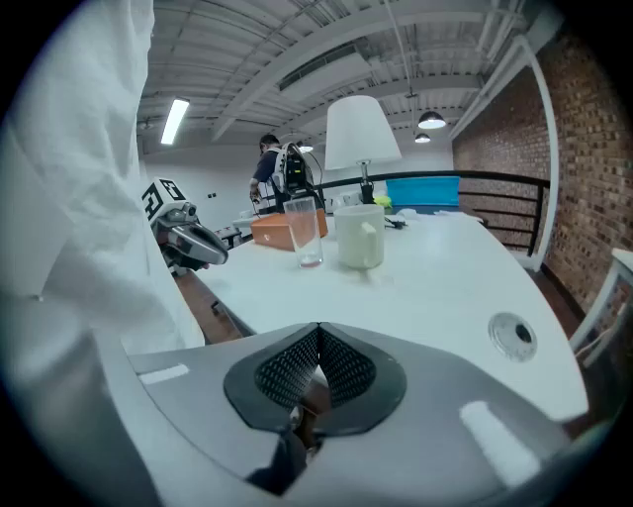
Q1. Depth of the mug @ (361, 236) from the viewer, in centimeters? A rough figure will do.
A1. Around 24 centimeters.

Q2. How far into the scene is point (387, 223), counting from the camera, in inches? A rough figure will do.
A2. Around 18 inches.

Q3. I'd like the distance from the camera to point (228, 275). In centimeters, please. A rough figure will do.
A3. Around 32 centimeters.

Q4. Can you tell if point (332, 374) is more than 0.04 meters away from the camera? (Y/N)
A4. Y.

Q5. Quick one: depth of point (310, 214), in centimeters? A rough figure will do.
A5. Around 27 centimeters.

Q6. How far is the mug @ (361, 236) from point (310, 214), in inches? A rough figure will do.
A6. Around 4 inches.

